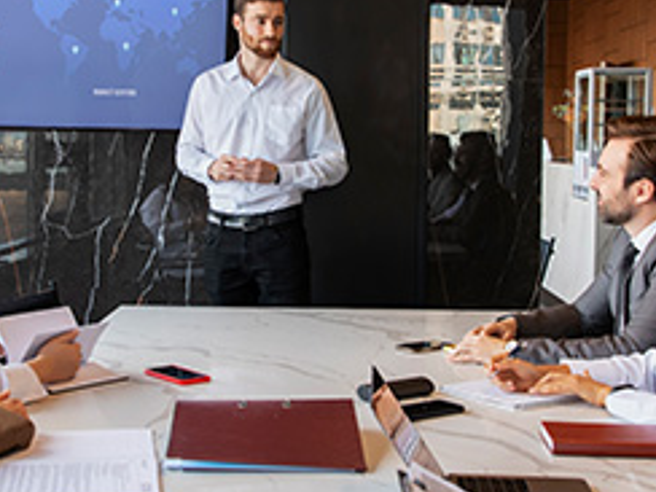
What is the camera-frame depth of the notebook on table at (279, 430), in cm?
177.2
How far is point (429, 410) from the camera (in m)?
2.023
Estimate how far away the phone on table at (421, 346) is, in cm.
259.2
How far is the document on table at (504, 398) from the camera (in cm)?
211.9
